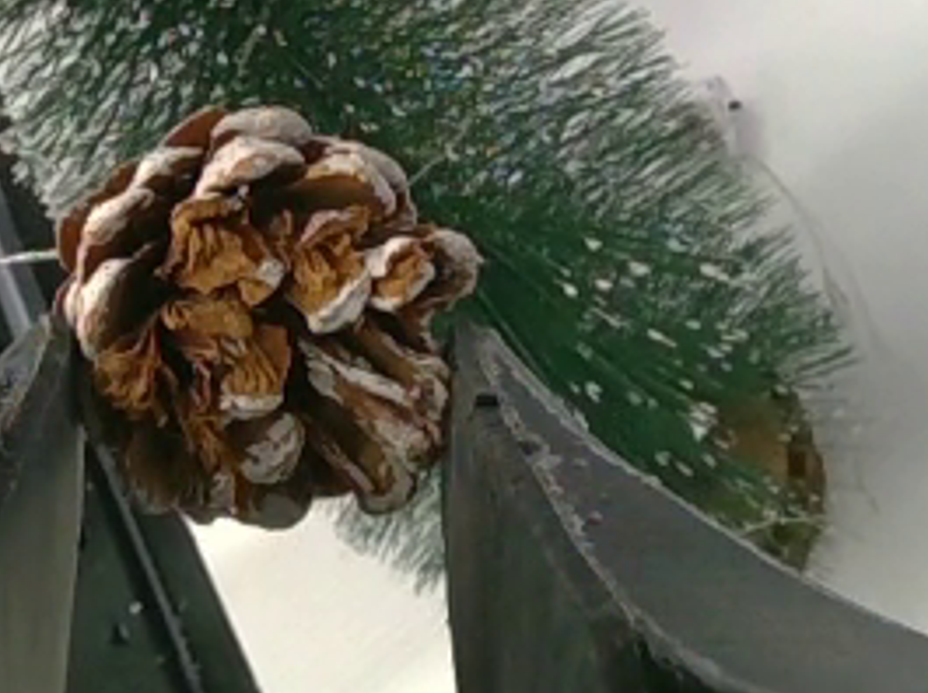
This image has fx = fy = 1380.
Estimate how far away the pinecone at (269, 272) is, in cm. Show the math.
Real span ≈ 4.0 cm
Edge pixels: (269, 110), (269, 523)
Apparent span = 523 - 110 = 413 px
Depth = focal length * real span / apparent span = 1380 * 4.0 / 413 = 13.4 cm
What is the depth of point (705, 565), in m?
0.083
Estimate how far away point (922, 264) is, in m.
0.406
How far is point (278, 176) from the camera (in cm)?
13.1
